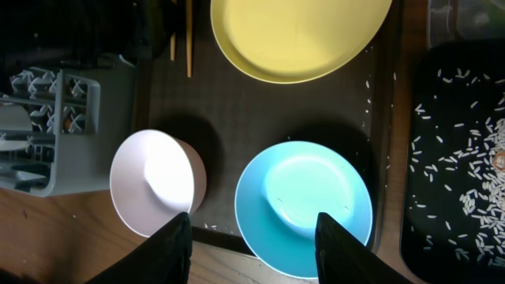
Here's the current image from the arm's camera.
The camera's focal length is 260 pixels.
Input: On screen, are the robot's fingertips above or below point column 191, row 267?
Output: above
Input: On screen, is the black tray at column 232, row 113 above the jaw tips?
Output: yes
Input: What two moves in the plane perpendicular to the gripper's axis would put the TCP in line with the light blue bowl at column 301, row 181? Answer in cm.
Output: 5.2 cm to the right; 7.8 cm down
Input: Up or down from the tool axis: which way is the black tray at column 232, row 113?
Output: down
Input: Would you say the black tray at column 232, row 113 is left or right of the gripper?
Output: left
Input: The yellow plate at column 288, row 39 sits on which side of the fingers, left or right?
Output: right
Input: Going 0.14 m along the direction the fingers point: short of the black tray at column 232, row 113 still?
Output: yes
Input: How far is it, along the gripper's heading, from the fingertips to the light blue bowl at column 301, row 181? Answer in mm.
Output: 153 mm
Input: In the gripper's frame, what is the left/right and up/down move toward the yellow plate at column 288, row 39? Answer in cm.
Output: 3.9 cm to the right; 5.6 cm up
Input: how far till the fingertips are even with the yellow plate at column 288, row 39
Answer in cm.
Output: 22.2 cm
